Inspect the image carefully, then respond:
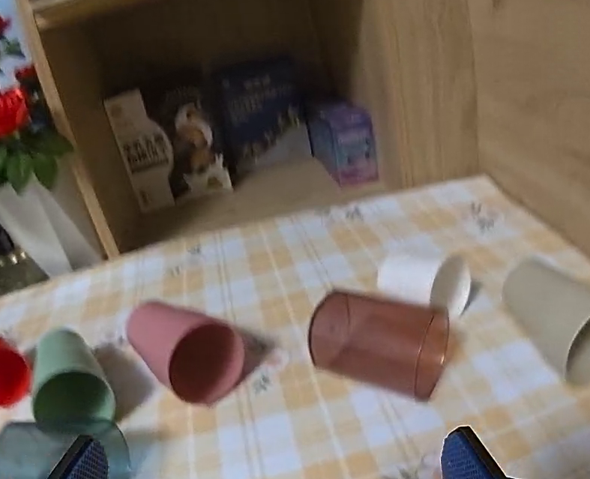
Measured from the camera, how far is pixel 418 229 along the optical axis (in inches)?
21.69

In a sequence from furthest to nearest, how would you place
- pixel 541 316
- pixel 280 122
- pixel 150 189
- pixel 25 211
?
1. pixel 280 122
2. pixel 150 189
3. pixel 25 211
4. pixel 541 316

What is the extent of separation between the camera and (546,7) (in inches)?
15.89

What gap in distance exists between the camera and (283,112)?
86.0cm

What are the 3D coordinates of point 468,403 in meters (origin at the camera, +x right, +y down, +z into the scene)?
(0.132, 0.118, 0.313)

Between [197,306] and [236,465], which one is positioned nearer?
[236,465]

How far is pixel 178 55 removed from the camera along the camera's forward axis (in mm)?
835

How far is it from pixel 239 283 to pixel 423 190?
0.30 meters

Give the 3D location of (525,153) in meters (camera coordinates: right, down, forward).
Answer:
(0.292, -0.119, 0.533)

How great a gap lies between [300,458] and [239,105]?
2.227 feet

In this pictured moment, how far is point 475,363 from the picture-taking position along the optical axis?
34.7cm

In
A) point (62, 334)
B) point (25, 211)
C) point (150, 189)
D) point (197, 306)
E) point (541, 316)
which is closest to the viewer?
point (541, 316)

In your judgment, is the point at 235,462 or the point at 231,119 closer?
the point at 235,462

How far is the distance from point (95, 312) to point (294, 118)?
53.1cm

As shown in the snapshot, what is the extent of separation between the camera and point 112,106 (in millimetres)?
718

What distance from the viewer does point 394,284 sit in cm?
39.5

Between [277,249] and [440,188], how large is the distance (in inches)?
10.08

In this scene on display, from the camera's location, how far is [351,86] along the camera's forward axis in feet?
2.47

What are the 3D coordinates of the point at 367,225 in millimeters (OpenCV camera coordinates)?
(91, -19, 579)

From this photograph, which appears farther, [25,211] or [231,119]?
[231,119]

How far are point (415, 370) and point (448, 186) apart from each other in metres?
0.40

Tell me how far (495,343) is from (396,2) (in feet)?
1.42

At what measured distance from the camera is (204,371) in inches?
14.92
